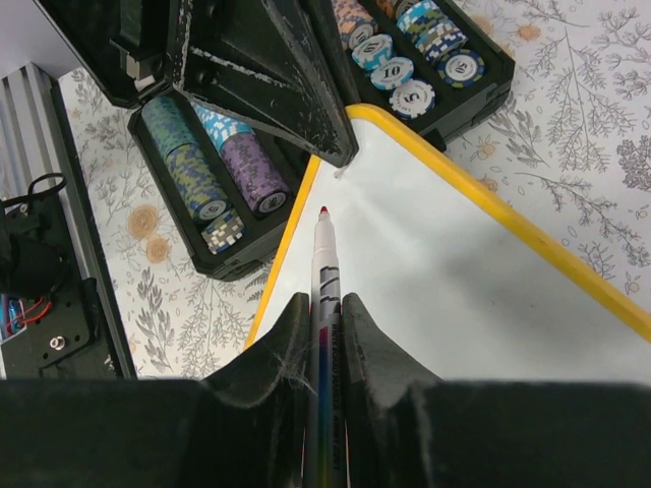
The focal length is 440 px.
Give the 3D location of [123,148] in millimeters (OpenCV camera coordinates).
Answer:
(-239, -112, 520)

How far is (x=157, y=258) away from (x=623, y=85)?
48.7 centimetres

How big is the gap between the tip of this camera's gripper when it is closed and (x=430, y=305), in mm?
73

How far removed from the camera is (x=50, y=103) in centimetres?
58.0

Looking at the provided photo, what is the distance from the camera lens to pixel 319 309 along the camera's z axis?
13.8 centimetres

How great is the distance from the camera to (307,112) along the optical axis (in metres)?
0.190

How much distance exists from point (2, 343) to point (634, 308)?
575 mm

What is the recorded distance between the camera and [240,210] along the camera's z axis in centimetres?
40.1

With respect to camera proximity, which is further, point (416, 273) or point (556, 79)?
point (556, 79)

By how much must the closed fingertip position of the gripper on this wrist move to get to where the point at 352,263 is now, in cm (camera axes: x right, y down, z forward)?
(1.4, -1.0, 7.9)

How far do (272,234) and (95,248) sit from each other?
0.236 meters

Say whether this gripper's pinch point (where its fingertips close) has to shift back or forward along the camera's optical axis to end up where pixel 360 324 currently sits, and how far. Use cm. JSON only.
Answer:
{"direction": "back", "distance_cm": 3.9}

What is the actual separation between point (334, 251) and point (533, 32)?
0.408m

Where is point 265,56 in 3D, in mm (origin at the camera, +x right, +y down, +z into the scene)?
(-25, -78, 183)

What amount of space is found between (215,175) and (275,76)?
24.5 centimetres

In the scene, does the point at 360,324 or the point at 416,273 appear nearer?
the point at 360,324

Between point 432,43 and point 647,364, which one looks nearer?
point 647,364

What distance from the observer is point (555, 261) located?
15.7 centimetres

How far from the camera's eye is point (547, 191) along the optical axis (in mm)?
392

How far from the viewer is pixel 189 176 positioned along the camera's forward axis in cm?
40.4

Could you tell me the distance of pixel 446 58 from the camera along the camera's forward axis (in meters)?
0.398

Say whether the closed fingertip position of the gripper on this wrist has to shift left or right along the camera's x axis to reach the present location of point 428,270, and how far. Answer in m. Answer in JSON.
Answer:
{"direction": "right", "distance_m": 0.046}

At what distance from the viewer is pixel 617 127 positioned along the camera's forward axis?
1.292 ft

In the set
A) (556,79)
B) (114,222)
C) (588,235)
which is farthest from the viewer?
(114,222)

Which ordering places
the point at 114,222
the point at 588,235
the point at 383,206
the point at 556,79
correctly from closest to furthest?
the point at 383,206 < the point at 588,235 < the point at 556,79 < the point at 114,222

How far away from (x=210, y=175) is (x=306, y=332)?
1.074ft

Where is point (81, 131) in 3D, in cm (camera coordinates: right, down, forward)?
(-30.2, -13.9, 54.4)
